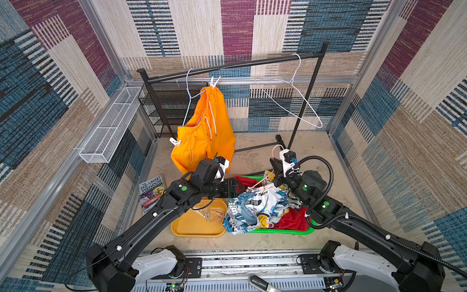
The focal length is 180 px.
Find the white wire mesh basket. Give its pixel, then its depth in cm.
(101, 145), 72.1 cm
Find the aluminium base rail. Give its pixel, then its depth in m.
(286, 271), 0.742 m
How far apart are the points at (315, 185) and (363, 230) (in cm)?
15.5
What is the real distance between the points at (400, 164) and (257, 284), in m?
0.726
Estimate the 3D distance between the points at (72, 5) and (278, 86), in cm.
90.9
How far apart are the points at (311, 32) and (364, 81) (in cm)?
38.8
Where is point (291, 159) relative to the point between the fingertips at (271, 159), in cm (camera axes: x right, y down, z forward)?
3.9, -0.3, -13.8
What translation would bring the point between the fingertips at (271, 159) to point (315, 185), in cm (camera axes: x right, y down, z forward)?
8.8, 6.7, -19.8
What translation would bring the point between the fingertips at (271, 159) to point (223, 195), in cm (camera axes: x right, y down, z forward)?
-18.1, 12.0, -8.5
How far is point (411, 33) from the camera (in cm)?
68.1
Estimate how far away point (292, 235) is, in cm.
82.3
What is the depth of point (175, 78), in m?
0.603
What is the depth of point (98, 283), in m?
0.413
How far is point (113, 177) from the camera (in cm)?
85.7
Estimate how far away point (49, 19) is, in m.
0.572
